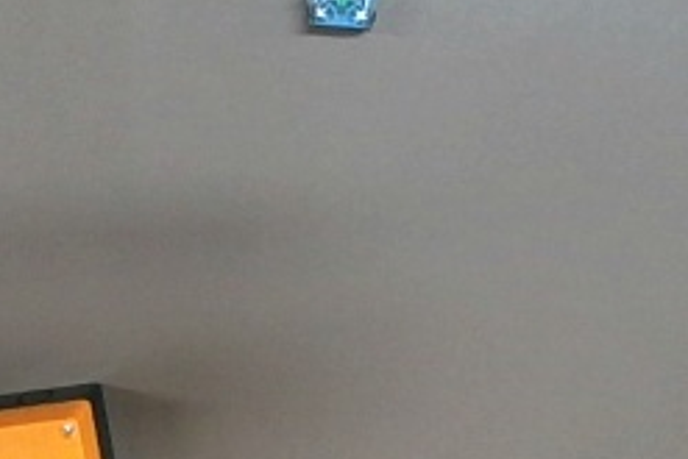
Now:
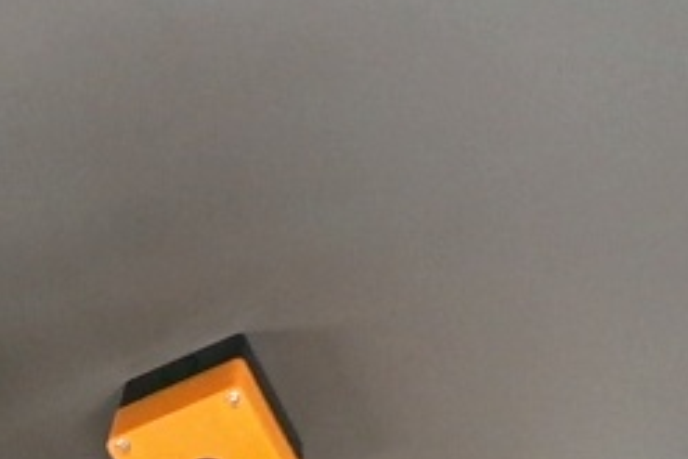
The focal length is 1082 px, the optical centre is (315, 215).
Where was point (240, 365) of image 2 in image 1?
[86, 406]
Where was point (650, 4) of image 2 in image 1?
[518, 201]
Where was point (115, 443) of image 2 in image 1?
out of view
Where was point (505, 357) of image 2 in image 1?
out of view
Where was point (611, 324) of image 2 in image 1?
out of view
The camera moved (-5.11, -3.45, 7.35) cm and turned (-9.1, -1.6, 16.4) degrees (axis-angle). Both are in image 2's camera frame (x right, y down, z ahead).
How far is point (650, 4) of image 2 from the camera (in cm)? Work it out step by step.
Same point in image 1: (518, 201)
Lens distortion: small
Without the rotation = (518, 201) rotated by (9.1, 1.6, -16.4) degrees = (516, -34)
Disparity in x = 516 - 650 = -134 px
Pixels from centre = 516 - 315 = 201 px
Depth = (focal length × move right - pixels from centre × move ahead) / disparity = (1082 × (-5.11) - 201 × 7.35) / (-134) = (-5529.02 - 1477.35) / (-134) = -7006.37 / (-134) = 52.3 cm
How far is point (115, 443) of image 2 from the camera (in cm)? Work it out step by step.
Same point in image 1: out of view, so can't triangulate
Depth ≈ 51.3 cm
